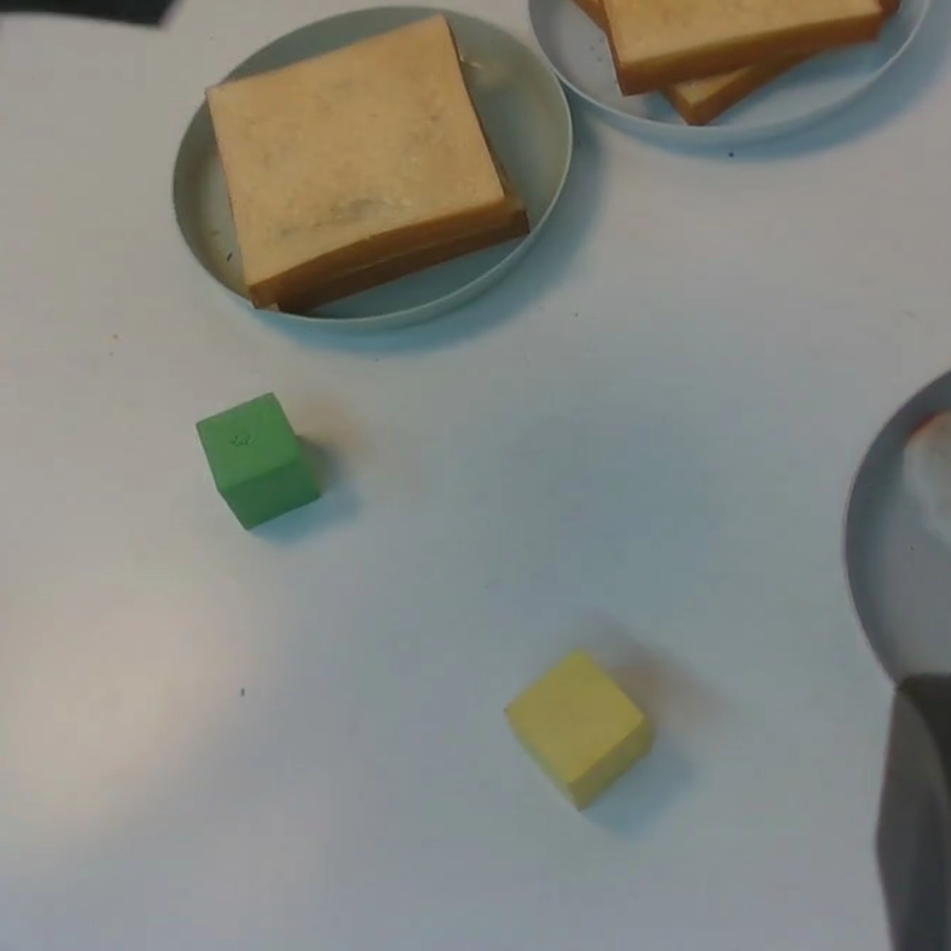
Which is safer from a crop that removes the bottom part of the photo, the yellow cube at [580, 723] or the green cube at [249, 444]?

the green cube

If the arm is centered on the green cube at [249, 444] and needs to be centered on the yellow cube at [580, 723], does it move right or left in the camera view?

right

To widen the gap between the yellow cube at [580, 723] and the green cube at [249, 444] by moving only the green cube at [249, 444], should it be shoved right or left in the image?

left

